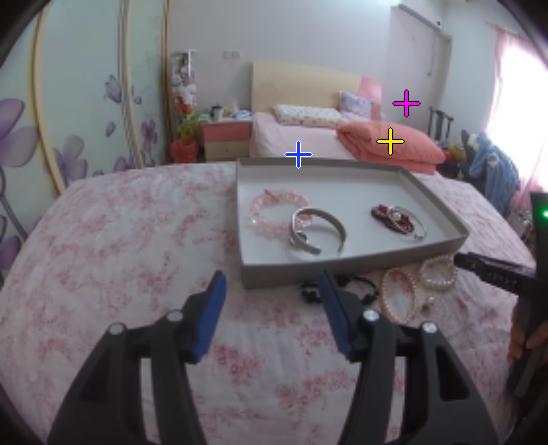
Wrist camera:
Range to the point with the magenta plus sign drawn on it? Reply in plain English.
2.017m or so.
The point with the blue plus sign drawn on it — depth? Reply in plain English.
Somewhere near 1.190m.
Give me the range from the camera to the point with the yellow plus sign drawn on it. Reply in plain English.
It's 1.051m away.
